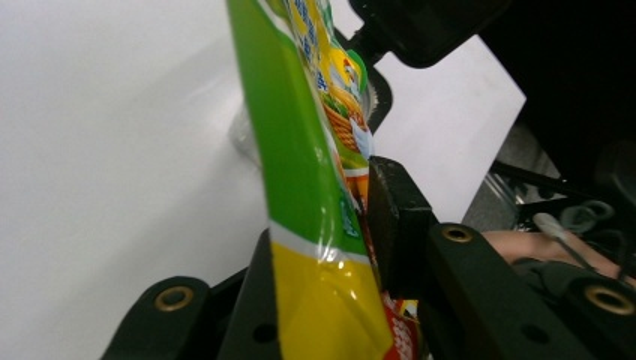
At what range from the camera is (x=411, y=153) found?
0.32 meters

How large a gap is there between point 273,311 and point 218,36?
0.25 m

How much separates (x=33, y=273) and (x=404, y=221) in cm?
20.7

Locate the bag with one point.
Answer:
[315,225]

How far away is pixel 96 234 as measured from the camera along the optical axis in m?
0.19

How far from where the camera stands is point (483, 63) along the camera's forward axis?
39.4 cm

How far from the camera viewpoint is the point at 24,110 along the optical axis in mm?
190

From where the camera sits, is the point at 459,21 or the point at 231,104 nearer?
the point at 459,21

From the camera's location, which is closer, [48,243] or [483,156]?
[48,243]

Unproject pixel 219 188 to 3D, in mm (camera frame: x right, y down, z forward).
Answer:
(-70, 6, 231)

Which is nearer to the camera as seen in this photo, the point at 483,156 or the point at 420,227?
the point at 420,227

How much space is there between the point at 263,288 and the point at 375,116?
6.12 inches

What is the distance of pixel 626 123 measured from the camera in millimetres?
1036

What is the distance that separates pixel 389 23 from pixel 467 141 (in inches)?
8.10

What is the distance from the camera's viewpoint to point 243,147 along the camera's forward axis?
243 mm

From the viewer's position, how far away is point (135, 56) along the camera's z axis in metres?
0.22

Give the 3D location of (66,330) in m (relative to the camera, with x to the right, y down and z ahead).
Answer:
(-0.138, 0.083, 0.178)

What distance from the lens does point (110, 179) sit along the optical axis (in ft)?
0.66
